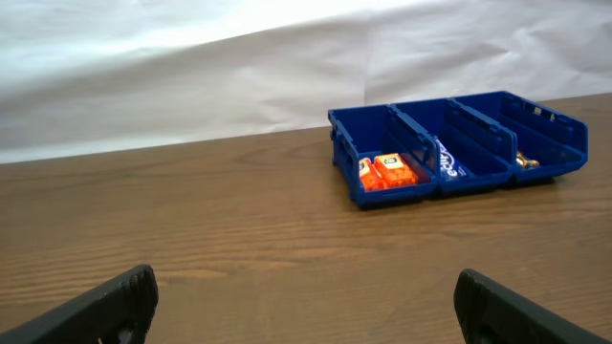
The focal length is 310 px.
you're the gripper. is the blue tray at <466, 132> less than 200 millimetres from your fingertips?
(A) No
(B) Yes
A
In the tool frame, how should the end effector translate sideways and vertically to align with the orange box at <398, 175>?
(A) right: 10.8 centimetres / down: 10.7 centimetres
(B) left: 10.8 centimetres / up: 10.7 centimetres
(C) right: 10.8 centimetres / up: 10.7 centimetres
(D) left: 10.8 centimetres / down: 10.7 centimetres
A
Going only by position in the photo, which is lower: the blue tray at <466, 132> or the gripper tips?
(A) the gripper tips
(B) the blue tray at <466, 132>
A
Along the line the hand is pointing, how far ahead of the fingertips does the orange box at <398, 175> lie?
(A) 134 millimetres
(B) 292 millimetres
B
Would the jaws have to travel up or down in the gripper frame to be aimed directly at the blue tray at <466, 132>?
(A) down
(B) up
A
